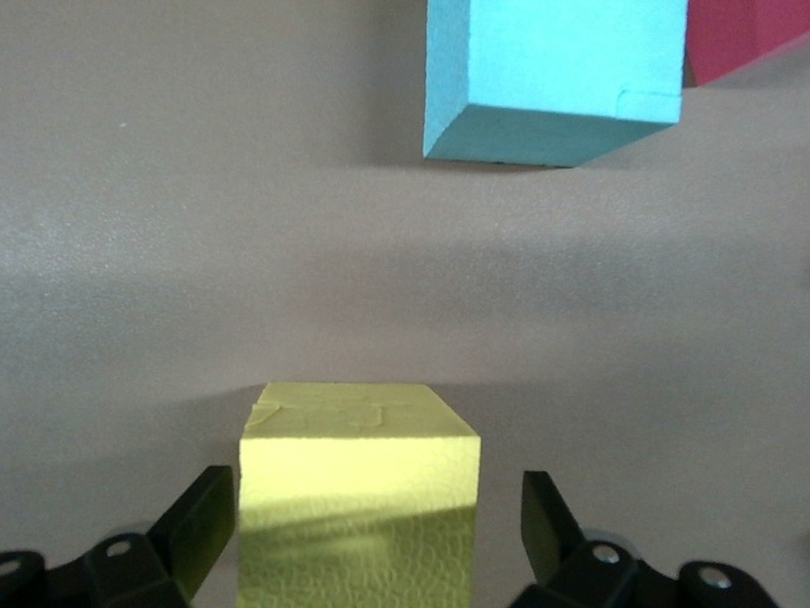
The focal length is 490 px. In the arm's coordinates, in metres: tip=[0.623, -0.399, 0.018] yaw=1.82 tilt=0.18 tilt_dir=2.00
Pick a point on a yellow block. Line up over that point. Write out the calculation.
Yellow block: pixel (360, 495)
Where the gripper would land: (378, 495)
Error right in the image ≈ -0.009 m
Error up in the image ≈ 0.018 m
Image right, in the arm's axes = (cos(yaw), sin(yaw)) = (cos(1.82), sin(1.82)) = (-0.247, 0.969)
Image up, in the arm's axes = (-sin(yaw), cos(yaw)) = (-0.969, -0.247)
Move = error right × image right + error up × image up = -0.009 × (-0.247, 0.969) + 0.018 × (-0.969, -0.247) = (-0.015, -0.013) m
Goal = tip + move = (0.623, -0.399) + (-0.015, -0.013) = (0.608, -0.412) m
Distance to move = √((-0.015)² + (-0.013)²) = 0.01985 m
Lined up to begin with (within 0.02 m)? 0.01985 < 0.02, so yes
